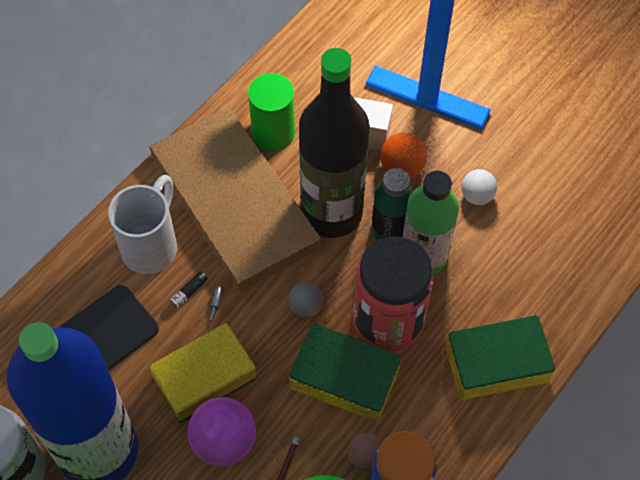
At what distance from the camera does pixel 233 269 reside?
4.325 ft

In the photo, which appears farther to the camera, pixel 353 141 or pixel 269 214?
pixel 269 214

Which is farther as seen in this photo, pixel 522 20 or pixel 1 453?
pixel 522 20

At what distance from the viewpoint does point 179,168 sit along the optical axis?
1.38m

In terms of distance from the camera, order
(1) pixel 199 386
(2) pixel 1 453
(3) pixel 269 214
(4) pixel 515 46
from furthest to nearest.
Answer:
(4) pixel 515 46 > (3) pixel 269 214 > (1) pixel 199 386 > (2) pixel 1 453

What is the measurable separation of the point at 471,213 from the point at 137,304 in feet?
1.36

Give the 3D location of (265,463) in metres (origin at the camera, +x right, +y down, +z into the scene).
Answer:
(-0.059, 0.242, 1.237)

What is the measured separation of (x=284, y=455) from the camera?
48.87 inches

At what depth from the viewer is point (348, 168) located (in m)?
1.23

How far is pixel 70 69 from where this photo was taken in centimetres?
230.8

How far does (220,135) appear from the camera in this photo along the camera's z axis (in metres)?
1.40

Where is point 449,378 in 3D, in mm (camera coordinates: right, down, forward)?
(146, 156, 1284)

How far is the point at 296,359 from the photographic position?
49.29 inches

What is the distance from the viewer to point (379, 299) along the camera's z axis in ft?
3.89

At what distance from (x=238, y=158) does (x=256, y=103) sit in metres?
0.08

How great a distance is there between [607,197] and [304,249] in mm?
380

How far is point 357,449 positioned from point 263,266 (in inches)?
9.67
